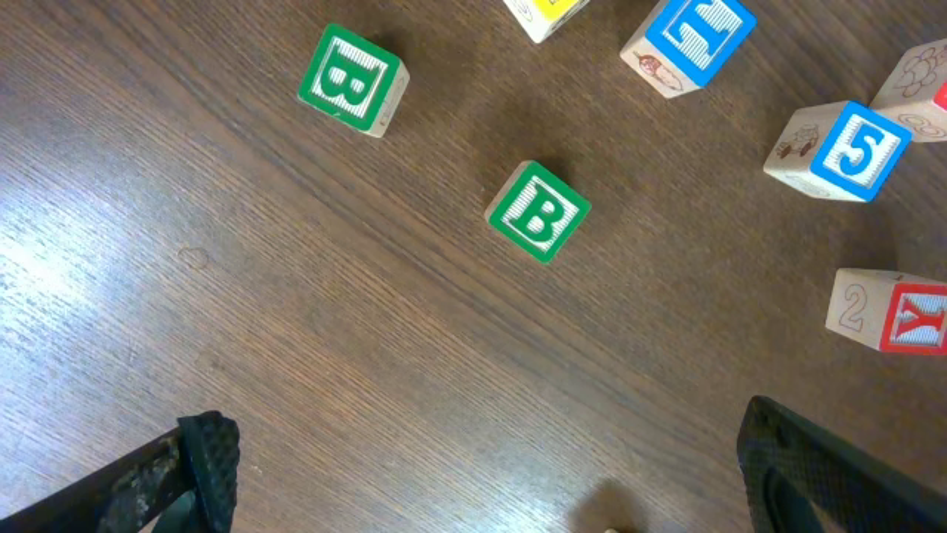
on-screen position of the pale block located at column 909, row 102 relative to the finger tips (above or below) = above
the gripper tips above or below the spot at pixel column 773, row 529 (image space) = above
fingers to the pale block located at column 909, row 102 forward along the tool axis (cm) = 12.9
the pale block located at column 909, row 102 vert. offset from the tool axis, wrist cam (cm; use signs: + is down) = -4.7
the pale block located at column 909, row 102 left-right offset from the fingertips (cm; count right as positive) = +17.4
